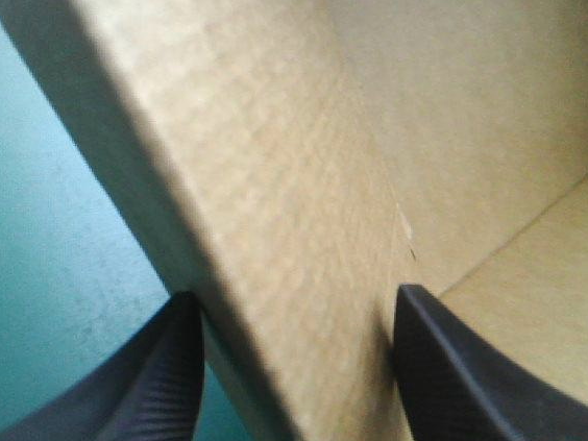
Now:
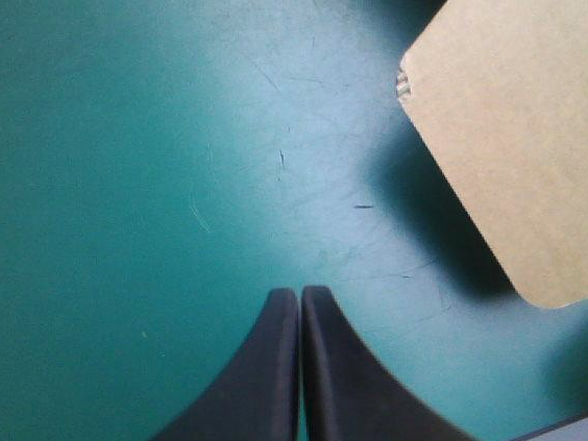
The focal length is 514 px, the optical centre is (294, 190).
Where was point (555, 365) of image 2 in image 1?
out of view
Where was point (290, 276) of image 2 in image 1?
out of view
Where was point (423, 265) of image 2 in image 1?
out of view
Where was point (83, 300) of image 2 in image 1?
out of view
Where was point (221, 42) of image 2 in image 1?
out of view
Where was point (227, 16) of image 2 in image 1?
out of view
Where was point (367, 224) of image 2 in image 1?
out of view
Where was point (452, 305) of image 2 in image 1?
out of view
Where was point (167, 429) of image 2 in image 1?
on the gripper
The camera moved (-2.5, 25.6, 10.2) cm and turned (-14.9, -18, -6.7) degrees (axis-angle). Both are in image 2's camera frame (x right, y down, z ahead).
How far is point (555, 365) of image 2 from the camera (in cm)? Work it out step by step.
Match in image 1: out of view, so can't triangulate
Estimated depth ≈ 25.2 cm
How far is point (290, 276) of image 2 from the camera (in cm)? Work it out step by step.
Match in image 1: out of view, so can't triangulate
Estimated depth ≈ 26.3 cm
